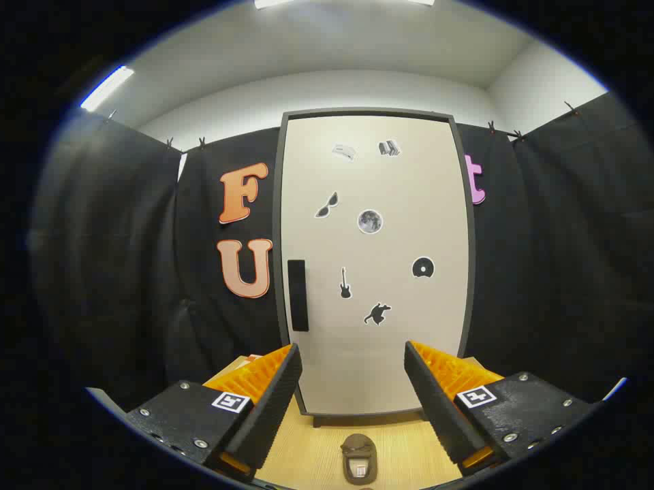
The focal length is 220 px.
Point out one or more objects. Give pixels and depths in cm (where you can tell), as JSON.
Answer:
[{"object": "black handle", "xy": [297, 294], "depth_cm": 34.7}, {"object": "closed shoe cabinet", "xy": [377, 265], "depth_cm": 34.6}, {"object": "brown shoe", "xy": [360, 457]}, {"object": "wooden table", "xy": [405, 456]}]

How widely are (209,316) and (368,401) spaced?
953 mm

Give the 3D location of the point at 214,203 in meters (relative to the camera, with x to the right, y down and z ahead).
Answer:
(-0.557, -0.239, 0.992)

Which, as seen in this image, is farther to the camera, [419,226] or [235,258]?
[235,258]

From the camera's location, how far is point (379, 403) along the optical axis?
349 millimetres

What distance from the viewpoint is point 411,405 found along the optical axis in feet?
1.11

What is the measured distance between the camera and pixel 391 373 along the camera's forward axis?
34.3cm

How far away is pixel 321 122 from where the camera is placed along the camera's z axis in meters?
0.36

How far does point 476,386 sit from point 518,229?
3.671 feet

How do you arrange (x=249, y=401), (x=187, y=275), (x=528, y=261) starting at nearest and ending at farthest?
(x=249, y=401) < (x=528, y=261) < (x=187, y=275)

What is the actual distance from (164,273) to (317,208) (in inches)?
41.37

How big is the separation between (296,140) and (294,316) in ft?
1.17

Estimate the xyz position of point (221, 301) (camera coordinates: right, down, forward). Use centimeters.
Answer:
(-53.5, 31.5, 99.4)

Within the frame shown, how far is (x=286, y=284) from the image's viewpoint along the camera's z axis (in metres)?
0.36

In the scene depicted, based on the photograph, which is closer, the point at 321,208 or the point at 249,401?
the point at 249,401

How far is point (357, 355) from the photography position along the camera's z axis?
0.35 metres

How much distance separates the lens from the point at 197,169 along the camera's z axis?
1.02 metres

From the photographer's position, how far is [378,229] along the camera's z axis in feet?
1.13
